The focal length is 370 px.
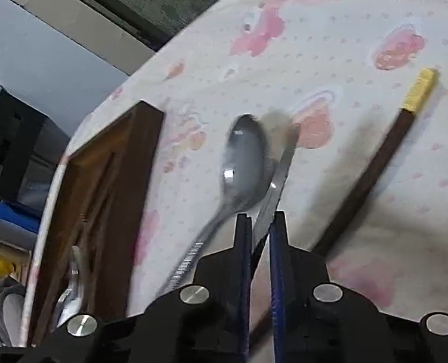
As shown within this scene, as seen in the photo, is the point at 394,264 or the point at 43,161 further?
the point at 43,161

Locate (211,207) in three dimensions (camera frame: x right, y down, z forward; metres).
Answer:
(-0.007, 0.016, 0.226)

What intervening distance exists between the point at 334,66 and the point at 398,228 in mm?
102

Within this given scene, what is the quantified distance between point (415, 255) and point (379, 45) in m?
0.110

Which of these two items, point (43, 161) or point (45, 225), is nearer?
point (45, 225)

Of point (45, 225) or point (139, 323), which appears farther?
point (45, 225)

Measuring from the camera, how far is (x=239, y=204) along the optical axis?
0.196m

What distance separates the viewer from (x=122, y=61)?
915 millimetres

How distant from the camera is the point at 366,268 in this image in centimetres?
13.5

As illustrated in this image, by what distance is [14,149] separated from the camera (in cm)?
104.5

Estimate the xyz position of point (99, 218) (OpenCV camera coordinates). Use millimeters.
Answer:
(-115, 36, 324)

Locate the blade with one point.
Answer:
(278, 179)

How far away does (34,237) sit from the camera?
1347 mm

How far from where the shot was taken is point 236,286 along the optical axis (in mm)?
92

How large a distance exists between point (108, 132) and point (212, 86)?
0.133 metres

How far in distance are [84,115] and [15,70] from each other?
10.67 inches

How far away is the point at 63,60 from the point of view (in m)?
0.881

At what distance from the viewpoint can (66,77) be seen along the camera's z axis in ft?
3.101
